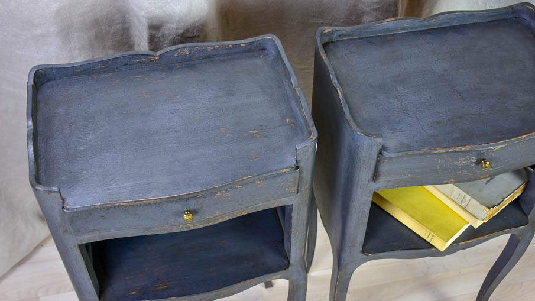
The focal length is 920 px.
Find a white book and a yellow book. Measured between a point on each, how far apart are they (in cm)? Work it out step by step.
White book: pixel (488, 193), depth ~ 148.7 cm
Yellow book: pixel (422, 214), depth ~ 149.8 cm
Difference across the image ~ 10.8 cm
Depth difference = 149.8 - 148.7 = 1.1 cm
Total distance = sqrt(difference across the image**2 + depth difference**2) = sqrt(10.8**2 + 1.1**2) = 10.9 cm
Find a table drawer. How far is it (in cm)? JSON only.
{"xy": [176, 208], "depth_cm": 124.0}
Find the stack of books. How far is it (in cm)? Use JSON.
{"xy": [451, 205], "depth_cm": 149.1}
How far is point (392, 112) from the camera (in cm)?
134.7
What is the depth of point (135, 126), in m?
1.303
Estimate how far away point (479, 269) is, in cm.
189.6
